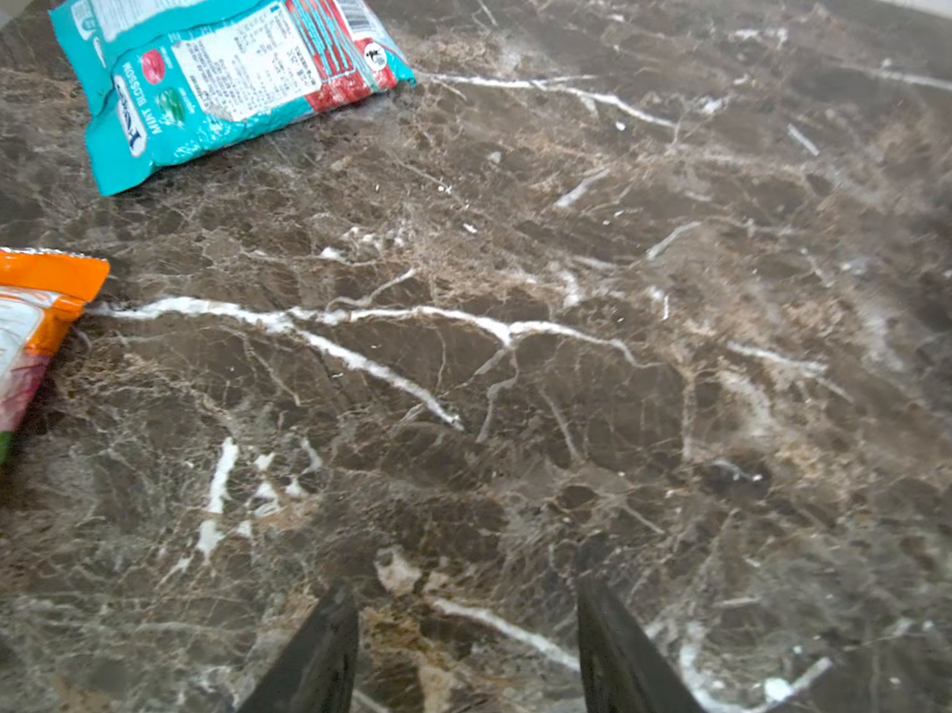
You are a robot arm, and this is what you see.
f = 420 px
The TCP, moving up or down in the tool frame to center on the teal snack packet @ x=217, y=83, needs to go 4in up.
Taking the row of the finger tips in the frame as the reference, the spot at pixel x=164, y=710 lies below it.
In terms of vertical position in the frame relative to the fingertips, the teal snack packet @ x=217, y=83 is further up.
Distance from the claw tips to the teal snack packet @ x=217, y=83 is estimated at 10in.
